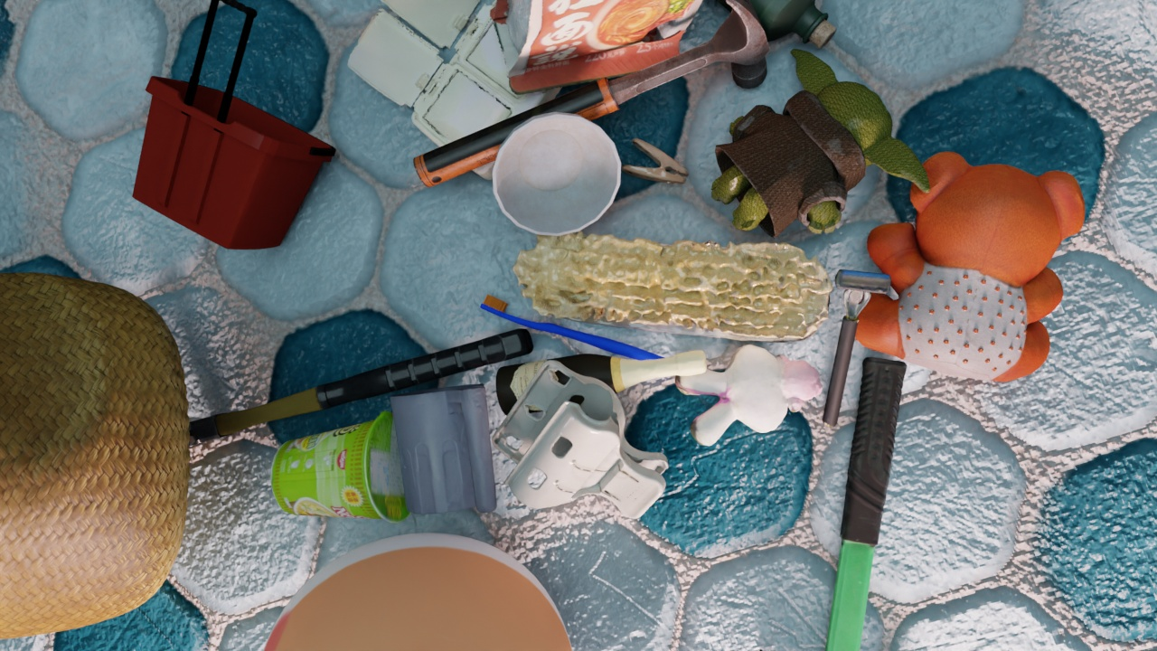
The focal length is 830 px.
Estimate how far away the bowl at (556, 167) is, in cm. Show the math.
Edges: (492, 173), (621, 173)
Actual size across the view ~ 10.8 cm
Size in pixels = 621 - 492 = 129 px
Depth = focal length * actual size / size in pixels = 830 * 10.8 / 129 = 69.5 cm
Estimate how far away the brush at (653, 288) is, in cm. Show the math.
Edges: (514, 274), (832, 290)
Actual size across the view ~ 27.7 cm
Size in pixels = sqrt((832 - 514)**2 + (290 - 274)**2) = 318 px
Depth = focal length * actual size / size in pixels = 830 * 27.7 / 318 = 72.3 cm
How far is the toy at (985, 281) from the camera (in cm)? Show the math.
Edges: (1004, 165), (947, 375)
Actual size across the view ~ 17.7 cm
Size in pixels = sqrt((1004 - 947)**2 + (375 - 165)**2) = 218 px
Depth = focal length * actual size / size in pixels = 830 * 17.7 / 218 = 67.4 cm
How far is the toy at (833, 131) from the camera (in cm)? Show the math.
Edges: (711, 185), (930, 185)
Actual size across the view ~ 18.3 cm
Size in pixels = 930 - 711 = 219 px
Depth = focal length * actual size / size in pixels = 830 * 18.3 / 219 = 69.4 cm
